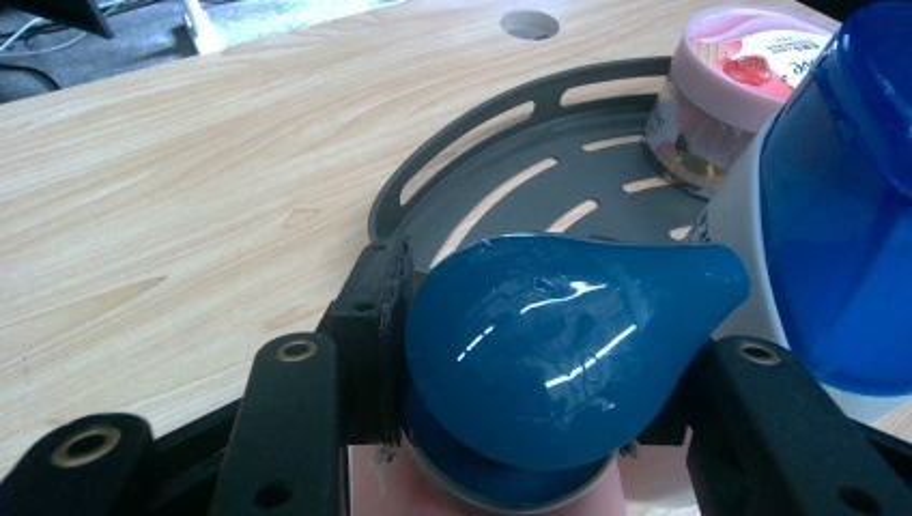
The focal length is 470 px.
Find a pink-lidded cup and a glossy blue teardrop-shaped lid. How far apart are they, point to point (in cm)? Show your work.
Pink-lidded cup: at (749, 48), depth ≈ 24.4 cm
Glossy blue teardrop-shaped lid: at (562, 325), depth ≈ 7.3 cm
Difference across the image ≈ 18.4 cm
Depth difference = 24.4 − 7.3 = 17.1 cm
Total distance = √(difference across the image² + depth difference²) = √(18.4² + 17.1²) = 25.1 cm
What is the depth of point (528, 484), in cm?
7.7
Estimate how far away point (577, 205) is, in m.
0.271
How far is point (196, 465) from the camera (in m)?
0.065
